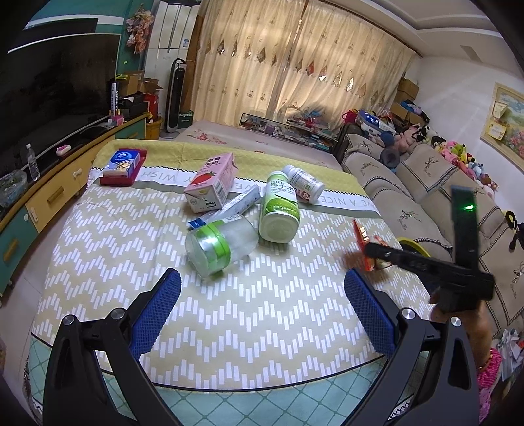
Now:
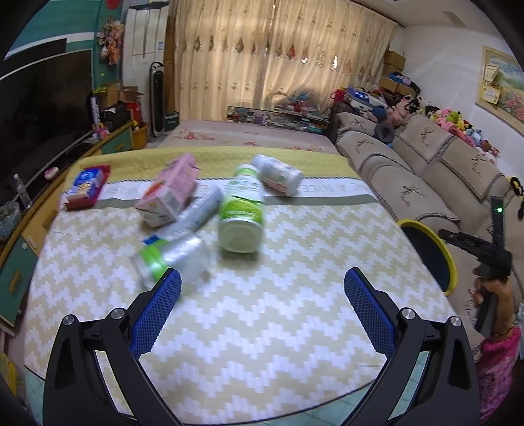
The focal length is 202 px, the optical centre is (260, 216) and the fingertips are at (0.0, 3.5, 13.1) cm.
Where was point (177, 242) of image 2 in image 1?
[234, 224]
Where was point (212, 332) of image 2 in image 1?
[252, 305]
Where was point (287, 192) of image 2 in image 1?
[310, 200]
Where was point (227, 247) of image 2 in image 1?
[266, 236]
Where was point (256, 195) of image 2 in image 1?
[293, 197]
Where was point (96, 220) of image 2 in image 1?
[135, 198]
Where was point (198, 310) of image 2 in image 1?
[240, 286]
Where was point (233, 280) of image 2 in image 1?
[268, 264]
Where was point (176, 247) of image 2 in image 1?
[234, 228]
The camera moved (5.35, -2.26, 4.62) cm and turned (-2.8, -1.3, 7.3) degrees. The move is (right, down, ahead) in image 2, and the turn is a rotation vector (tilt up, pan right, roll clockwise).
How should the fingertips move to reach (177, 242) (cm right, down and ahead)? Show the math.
In image 1: (234, 224)
Lens distortion: too large to triangulate
Depth ≈ 17.3 cm
Right of the camera ≈ -7.5 cm
Down from the camera ≈ 2.4 cm
From the fingertips = (right, down, depth) - fingertips = (-7.5, 2.4, 17.3) - (0.0, 3.5, 13.1) = (-7.5, -1.1, 4.2) cm
If I closed now, would that point be between the fingertips? no
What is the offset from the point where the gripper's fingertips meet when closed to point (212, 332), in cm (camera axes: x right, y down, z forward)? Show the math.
In image 1: (252, 305)
Lens distortion: too large to triangulate
Depth ≈ 16.3 cm
Right of the camera ≈ -4.4 cm
Down from the camera ≈ 10.9 cm
From the fingertips = (right, down, depth) - fingertips = (-4.4, 10.9, 16.3) - (0.0, 3.5, 13.1) = (-4.4, 7.4, 3.2) cm
If I closed now, would that point be between the fingertips? no
